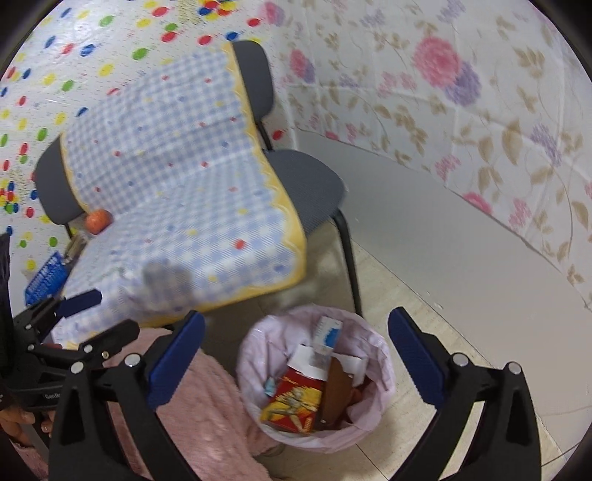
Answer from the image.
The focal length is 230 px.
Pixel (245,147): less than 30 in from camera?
Yes

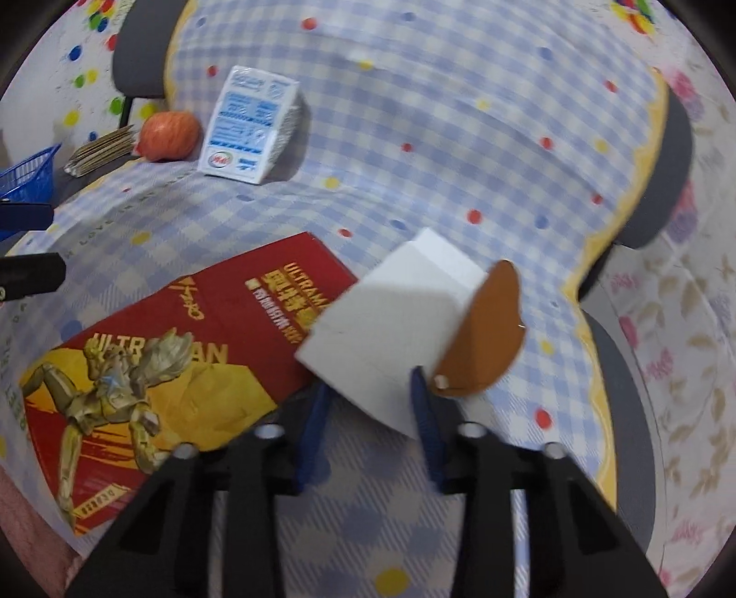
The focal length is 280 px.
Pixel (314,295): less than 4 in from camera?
No

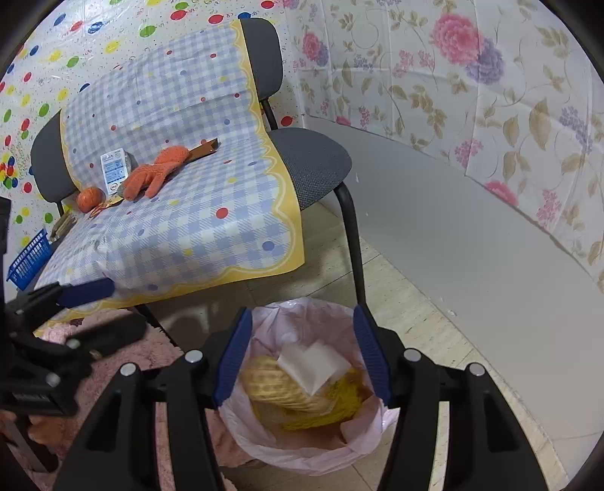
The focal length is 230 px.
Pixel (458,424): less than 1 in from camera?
No

